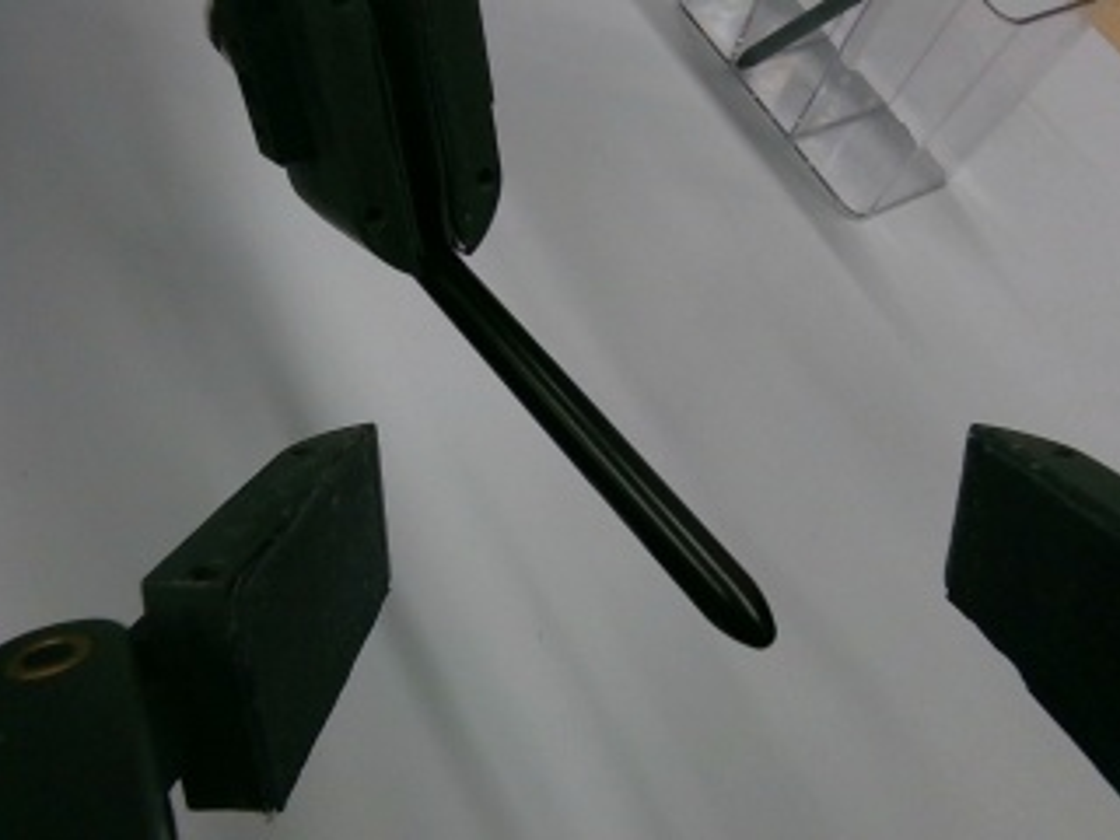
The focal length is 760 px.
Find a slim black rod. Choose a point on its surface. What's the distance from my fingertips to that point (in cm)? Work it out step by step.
Where the fingertips would meet: at (660, 463), depth ~ 11.2 cm
Slim black rod: at (691, 554), depth ~ 9.3 cm
Ahead = object depth - fingertip depth = 9.3 - 11.2 = -1.9 cm
Right of the fingertips ~ 0.2 cm
Down from the fingertips ~ 1.0 cm
Distance = sqrt(ahead**2 + right**2 + down**2) = sqrt((-1.9)**2 + 0.2**2 + 1.0**2) = 2.2 cm
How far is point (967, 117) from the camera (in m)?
0.253
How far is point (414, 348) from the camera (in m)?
0.223
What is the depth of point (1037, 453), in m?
0.085
